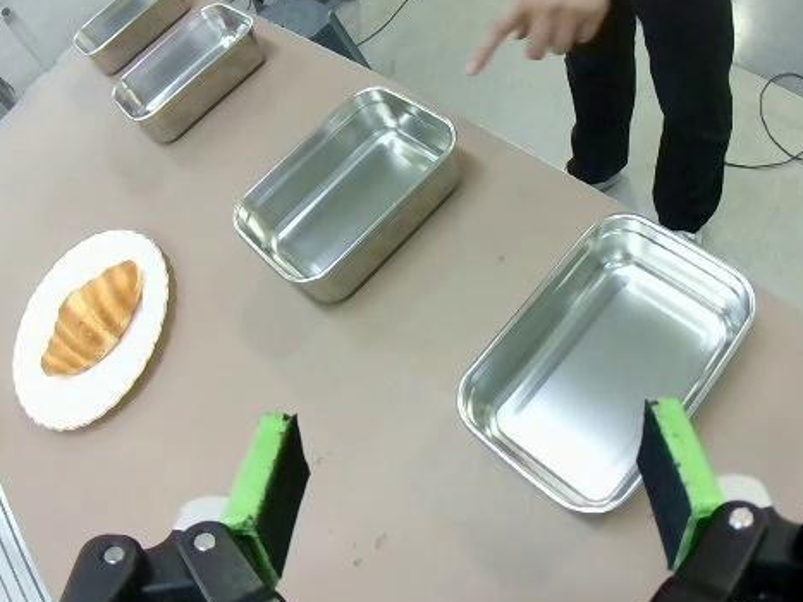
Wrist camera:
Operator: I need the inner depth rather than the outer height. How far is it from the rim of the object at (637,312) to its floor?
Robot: 5 cm.
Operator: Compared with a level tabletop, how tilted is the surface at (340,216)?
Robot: 1 degree.
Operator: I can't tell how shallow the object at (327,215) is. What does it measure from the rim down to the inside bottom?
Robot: 5 cm.
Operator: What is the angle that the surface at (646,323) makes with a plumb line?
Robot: 89 degrees.
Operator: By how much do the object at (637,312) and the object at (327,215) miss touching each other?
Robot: 13 cm.
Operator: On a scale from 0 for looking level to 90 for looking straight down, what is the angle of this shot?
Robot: 58 degrees.
